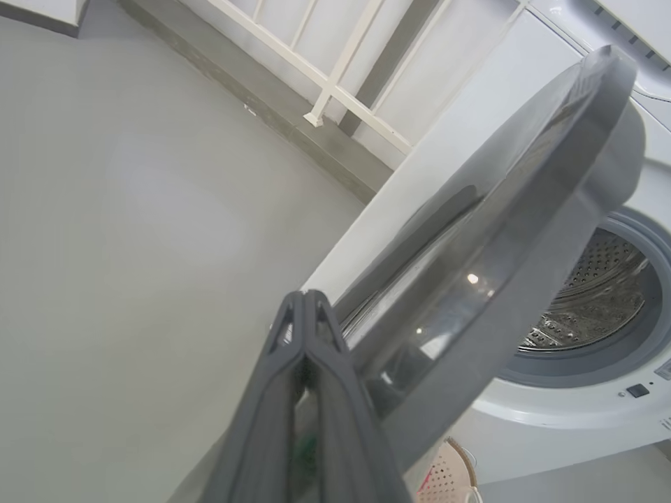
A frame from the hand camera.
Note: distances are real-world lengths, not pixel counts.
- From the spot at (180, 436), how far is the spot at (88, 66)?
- Around 47.4 inches
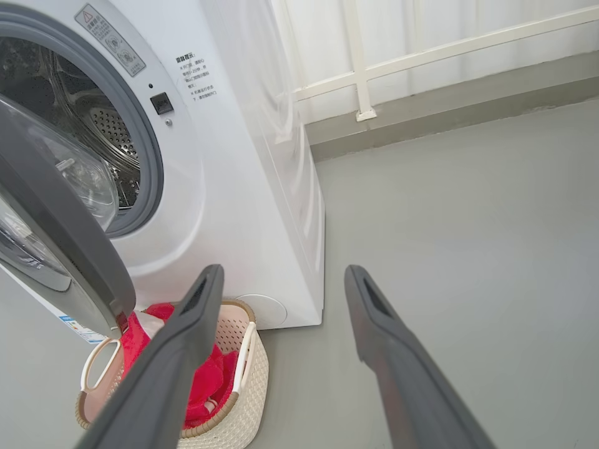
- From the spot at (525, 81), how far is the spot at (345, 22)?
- Around 26.7 inches
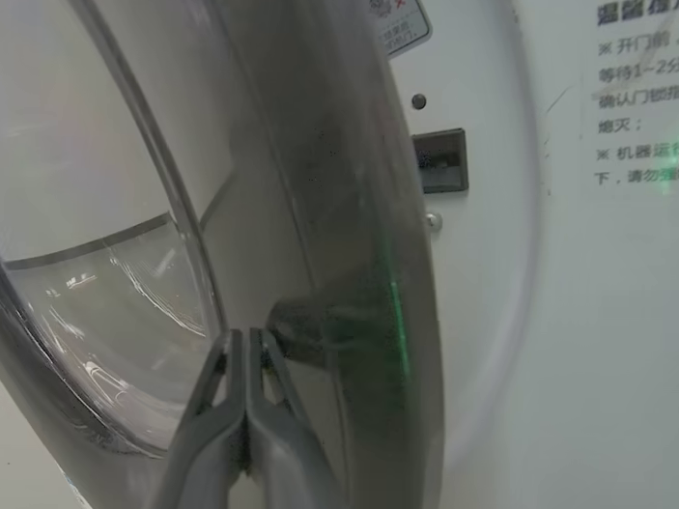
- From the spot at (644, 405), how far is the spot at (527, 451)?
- Around 2.1 inches
